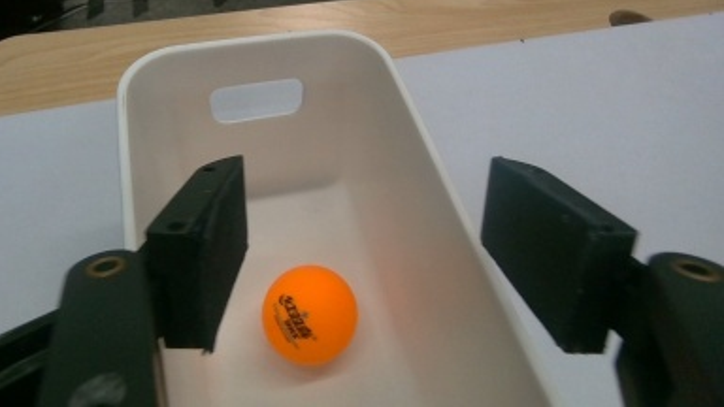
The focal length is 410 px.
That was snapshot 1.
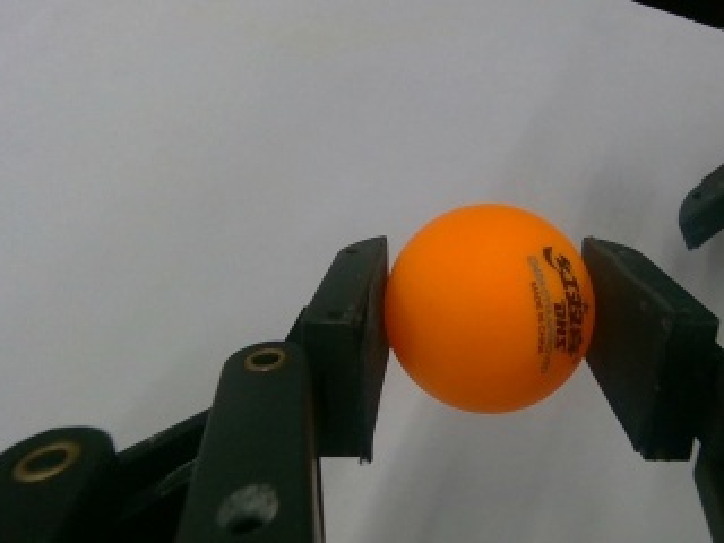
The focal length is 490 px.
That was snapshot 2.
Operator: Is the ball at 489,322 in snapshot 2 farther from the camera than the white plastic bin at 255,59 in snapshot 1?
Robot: no
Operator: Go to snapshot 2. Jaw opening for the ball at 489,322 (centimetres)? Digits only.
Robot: 3.7
